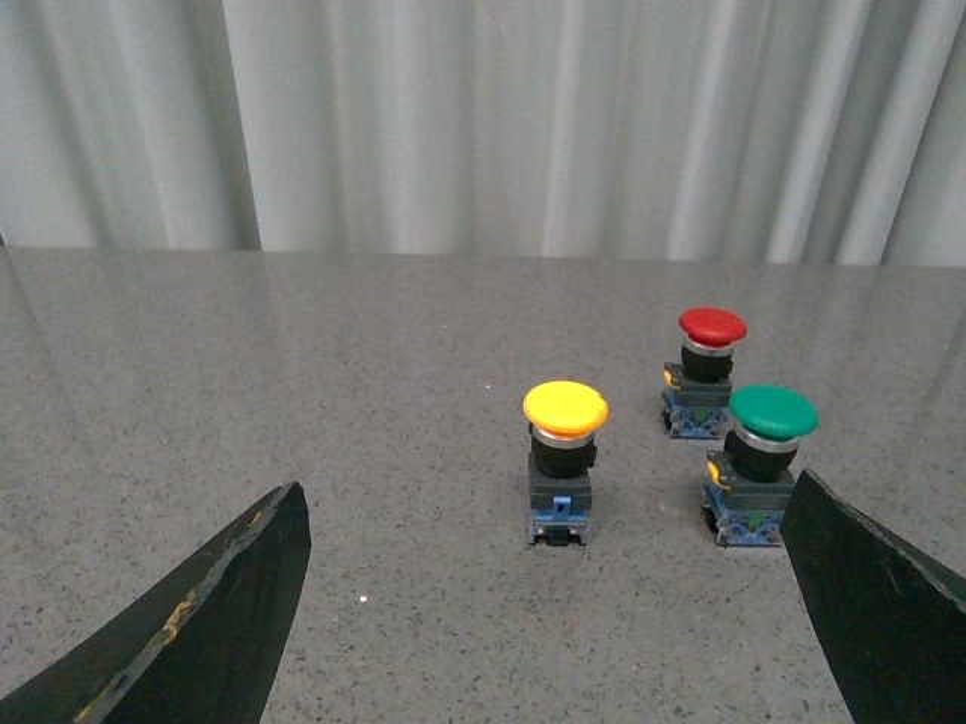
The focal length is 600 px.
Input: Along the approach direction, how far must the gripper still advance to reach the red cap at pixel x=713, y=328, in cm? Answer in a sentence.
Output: For the fingertips to be even with the red cap at pixel x=713, y=328, the arm must advance 23.0cm.
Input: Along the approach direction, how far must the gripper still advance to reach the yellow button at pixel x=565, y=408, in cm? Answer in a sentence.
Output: For the fingertips to be even with the yellow button at pixel x=565, y=408, the arm must advance 14.6cm.
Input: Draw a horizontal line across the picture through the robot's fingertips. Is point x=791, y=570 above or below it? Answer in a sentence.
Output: Point x=791, y=570 appears below the robot's fingertips in the picture.
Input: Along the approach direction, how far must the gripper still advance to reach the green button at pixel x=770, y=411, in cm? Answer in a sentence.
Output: For the fingertips to be even with the green button at pixel x=770, y=411, the arm must advance 14.3cm.
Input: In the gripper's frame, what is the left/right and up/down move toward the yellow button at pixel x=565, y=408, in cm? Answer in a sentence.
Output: To line the gripper up with the yellow button at pixel x=565, y=408 in its own frame, it should move 2.7cm right and 8.2cm down.
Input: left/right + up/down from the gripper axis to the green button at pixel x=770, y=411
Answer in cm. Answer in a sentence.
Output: To center the green button at pixel x=770, y=411 on the tool axis, the gripper moves 11.8cm right and 8.2cm down.
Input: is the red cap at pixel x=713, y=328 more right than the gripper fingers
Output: Yes
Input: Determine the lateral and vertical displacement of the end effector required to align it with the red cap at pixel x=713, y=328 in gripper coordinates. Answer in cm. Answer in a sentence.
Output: The sideways and vertical offset from the gripper's axis to the red cap at pixel x=713, y=328 is 12.2cm right and 8.4cm down.
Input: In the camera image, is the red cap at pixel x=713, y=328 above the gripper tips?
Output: Yes.
